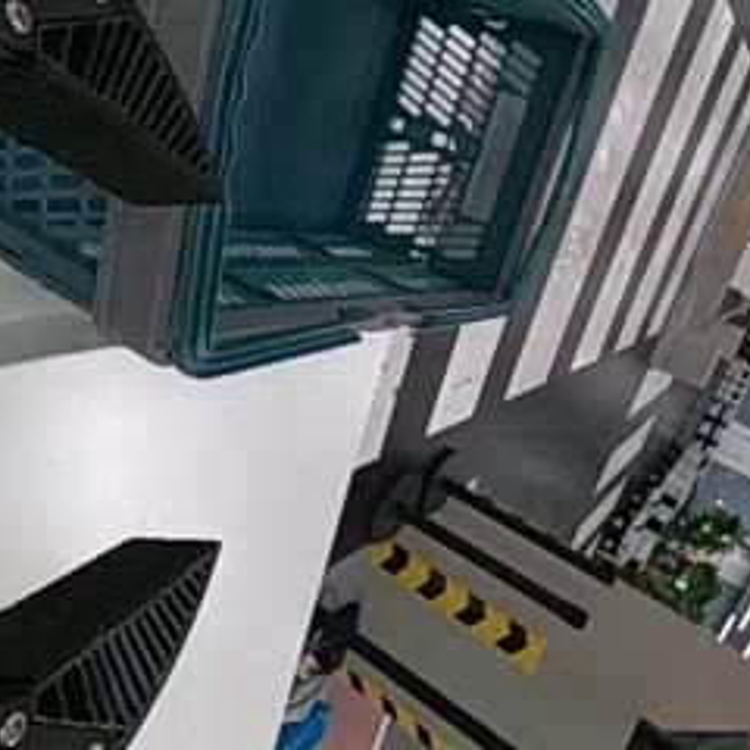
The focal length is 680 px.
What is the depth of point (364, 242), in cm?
51.4
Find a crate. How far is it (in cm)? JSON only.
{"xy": [389, 107], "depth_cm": 49.9}
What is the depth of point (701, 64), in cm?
376.8
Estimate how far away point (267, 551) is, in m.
0.655
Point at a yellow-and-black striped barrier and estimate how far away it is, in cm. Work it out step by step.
Pixel: (432, 585)
Edge pixels: (373, 547), (540, 658)
Size in the image = √((540 − 373)² + (658 − 547)²) = 201 px
Real size ≈ 79.4 cm
Depth = focal length × real size / size in the image = 680 × 79.4 / 201 = 268.6 cm
